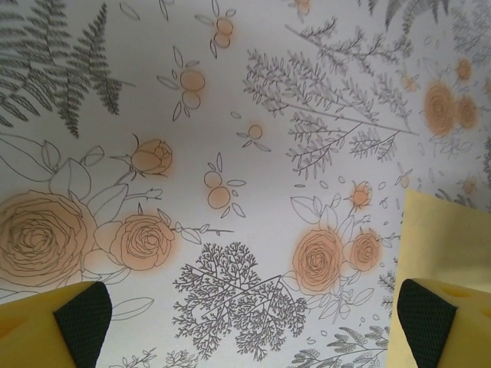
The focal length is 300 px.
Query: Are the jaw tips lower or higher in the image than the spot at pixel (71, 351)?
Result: higher
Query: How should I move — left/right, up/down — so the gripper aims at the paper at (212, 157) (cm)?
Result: 2.1 cm to the left, then 1.6 cm up
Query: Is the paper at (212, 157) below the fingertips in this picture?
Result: no
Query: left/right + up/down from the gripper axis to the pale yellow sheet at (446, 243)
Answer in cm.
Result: 16.5 cm to the right, then 8.2 cm down
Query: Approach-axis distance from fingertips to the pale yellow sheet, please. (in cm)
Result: 13.4 cm
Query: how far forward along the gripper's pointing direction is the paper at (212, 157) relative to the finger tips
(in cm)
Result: 7.7 cm
